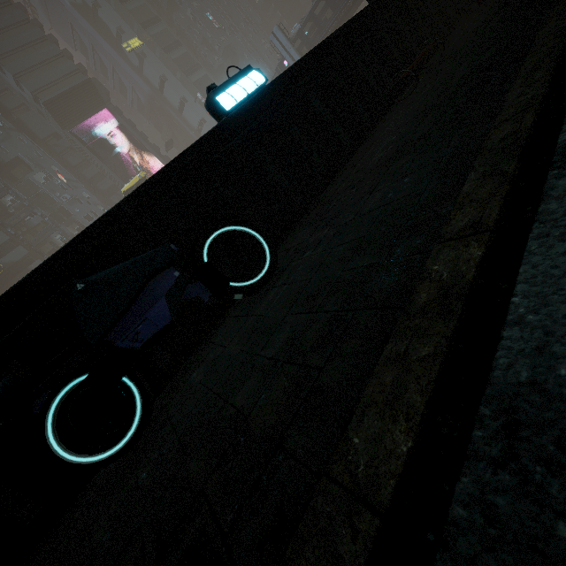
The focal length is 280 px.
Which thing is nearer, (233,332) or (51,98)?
(233,332)

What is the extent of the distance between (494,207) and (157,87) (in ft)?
290

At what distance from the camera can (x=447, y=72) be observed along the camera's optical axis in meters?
4.71

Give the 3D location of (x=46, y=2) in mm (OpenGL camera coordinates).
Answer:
(-57262, 67965, -68500)

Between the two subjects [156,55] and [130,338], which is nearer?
[130,338]

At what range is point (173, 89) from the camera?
220 ft

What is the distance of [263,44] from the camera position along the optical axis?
243ft

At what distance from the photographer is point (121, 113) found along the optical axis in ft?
183

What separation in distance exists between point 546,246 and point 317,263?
1816mm

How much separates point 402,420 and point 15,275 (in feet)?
188

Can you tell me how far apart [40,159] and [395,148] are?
63.5m

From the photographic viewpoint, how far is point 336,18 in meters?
37.9

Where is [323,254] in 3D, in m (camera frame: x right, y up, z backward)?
(0.40, 0.29, -2.83)

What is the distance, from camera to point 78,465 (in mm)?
2473

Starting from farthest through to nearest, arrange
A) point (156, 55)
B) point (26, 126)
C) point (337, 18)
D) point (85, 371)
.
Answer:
1. point (156, 55)
2. point (26, 126)
3. point (337, 18)
4. point (85, 371)

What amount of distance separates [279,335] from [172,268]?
1.72 m

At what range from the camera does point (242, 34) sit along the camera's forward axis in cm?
7350

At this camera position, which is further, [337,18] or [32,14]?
[32,14]

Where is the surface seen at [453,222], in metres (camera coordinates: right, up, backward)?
(0.95, 0.34, -1.58)

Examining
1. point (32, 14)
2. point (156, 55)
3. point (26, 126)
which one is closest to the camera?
point (26, 126)

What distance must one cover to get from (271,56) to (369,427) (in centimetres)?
9595

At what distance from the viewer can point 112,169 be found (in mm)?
68188

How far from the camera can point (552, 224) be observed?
115 centimetres
